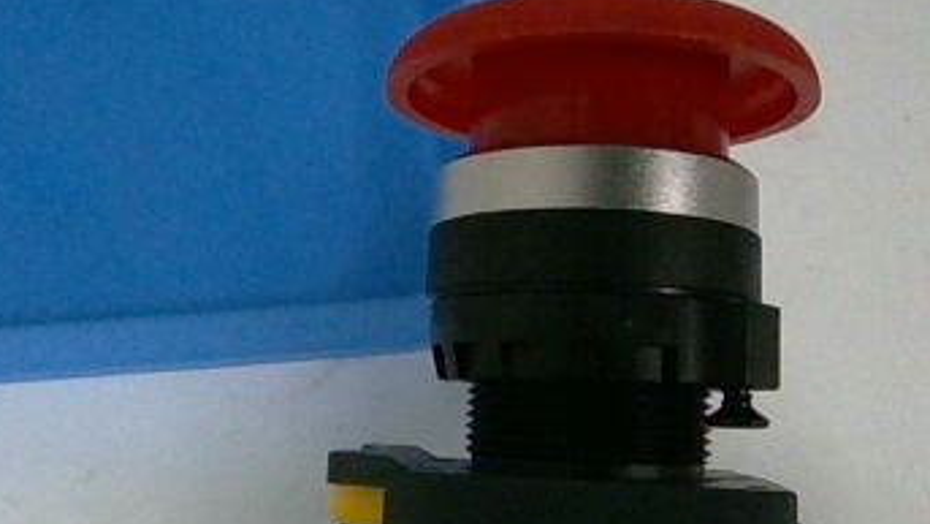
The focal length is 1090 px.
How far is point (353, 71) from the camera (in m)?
0.315
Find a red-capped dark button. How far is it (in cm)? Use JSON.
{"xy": [600, 85], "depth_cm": 8.3}
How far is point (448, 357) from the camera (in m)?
0.085
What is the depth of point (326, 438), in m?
0.264
